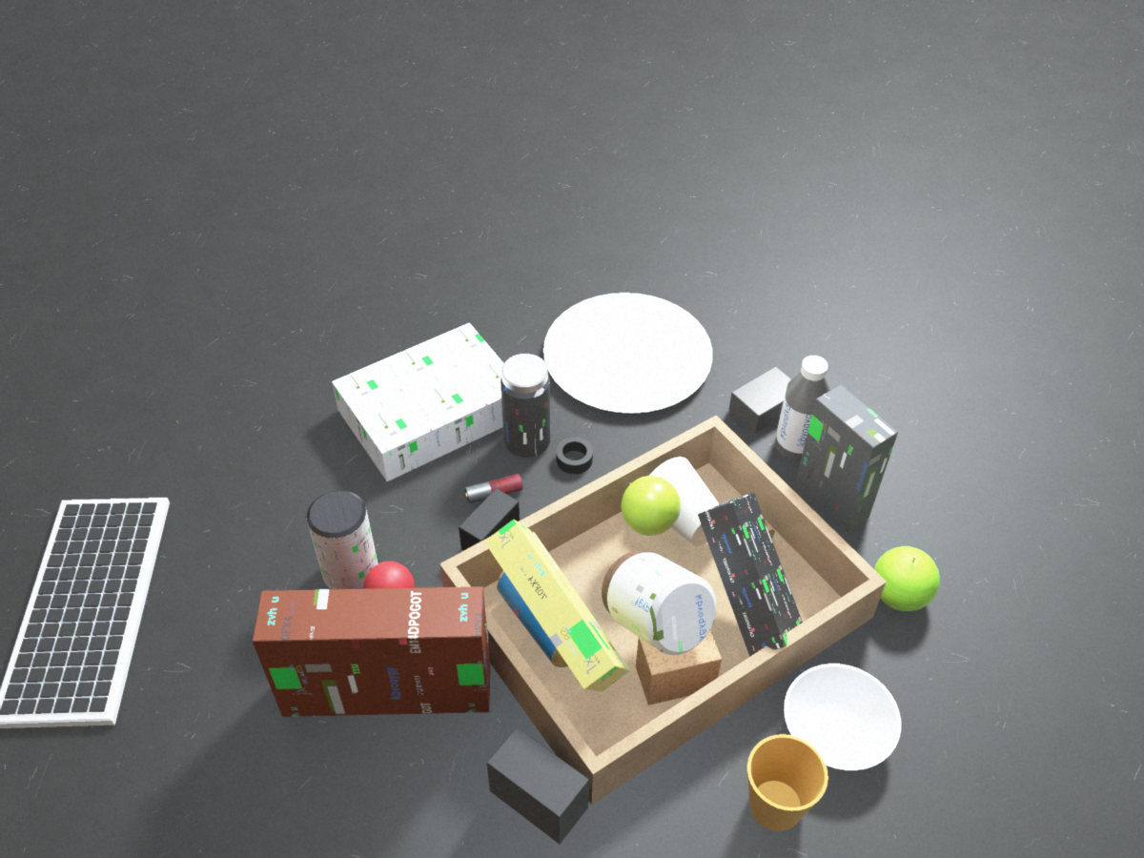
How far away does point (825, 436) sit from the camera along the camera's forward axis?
1.346m

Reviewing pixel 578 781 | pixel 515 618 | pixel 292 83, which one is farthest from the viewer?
pixel 292 83

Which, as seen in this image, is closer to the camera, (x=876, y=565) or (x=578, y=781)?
(x=578, y=781)

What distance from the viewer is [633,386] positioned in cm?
155.7

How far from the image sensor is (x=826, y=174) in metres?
1.881

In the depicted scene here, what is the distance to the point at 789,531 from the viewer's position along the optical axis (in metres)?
1.372

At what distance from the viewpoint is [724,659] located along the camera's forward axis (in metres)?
1.282

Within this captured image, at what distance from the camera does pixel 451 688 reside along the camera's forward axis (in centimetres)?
119.7

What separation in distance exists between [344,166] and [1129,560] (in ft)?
4.309

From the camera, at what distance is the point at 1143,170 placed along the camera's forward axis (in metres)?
1.896

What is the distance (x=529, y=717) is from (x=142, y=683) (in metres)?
0.433

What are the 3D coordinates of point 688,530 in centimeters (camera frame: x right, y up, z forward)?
(13.8, -12.0, 134.0)

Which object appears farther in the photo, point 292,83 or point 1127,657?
point 292,83

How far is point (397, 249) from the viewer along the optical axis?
5.740 feet

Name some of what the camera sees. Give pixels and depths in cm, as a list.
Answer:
- block (538, 785): 111.4 cm

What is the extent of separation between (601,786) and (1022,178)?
128.1 cm

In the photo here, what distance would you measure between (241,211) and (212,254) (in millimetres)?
108

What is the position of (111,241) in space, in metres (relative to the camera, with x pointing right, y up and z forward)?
(-0.713, 0.290, 1.757)
